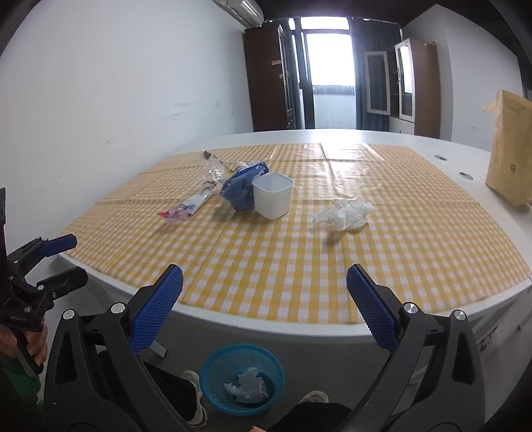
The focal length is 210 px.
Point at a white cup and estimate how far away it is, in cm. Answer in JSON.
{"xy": [279, 200], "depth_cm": 34.5}
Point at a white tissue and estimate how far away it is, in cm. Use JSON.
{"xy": [348, 213], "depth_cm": 29.6}
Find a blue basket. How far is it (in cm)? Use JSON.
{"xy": [220, 369], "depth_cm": 59.1}
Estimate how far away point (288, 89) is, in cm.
233.3
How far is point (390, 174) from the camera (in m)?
0.487
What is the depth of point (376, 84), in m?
2.415
